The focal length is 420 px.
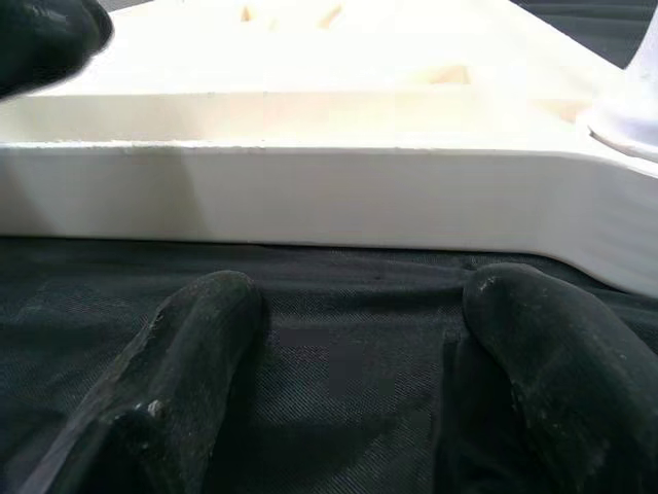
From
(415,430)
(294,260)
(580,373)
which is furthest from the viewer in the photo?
(294,260)

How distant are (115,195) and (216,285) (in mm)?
59

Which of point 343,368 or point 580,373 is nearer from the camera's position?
point 580,373

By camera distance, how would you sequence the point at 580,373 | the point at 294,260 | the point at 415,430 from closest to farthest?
the point at 580,373, the point at 415,430, the point at 294,260

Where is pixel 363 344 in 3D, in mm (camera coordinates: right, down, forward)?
(8, 24, 99)

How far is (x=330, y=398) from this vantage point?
0.296ft

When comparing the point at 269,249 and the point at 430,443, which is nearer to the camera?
the point at 430,443

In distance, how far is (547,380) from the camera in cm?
6.7

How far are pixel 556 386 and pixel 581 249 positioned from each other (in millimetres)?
56

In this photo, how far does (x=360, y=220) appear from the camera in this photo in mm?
116

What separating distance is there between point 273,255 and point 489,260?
6.2 cm

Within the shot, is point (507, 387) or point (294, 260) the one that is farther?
point (294, 260)

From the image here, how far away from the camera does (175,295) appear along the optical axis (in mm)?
78

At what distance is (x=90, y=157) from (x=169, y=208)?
0.079 feet

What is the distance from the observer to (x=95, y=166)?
0.379ft

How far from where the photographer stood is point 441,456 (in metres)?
0.080

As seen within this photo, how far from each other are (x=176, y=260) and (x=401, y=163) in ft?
0.235

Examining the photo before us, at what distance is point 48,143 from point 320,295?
0.284 feet

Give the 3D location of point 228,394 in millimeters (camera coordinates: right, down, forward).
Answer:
(-22, 33, 91)

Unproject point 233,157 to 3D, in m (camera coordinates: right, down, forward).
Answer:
(-0.025, -0.022, 0.108)

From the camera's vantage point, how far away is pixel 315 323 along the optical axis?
0.339ft

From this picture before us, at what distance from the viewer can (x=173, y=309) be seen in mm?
72

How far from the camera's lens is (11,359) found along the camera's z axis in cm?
10.1
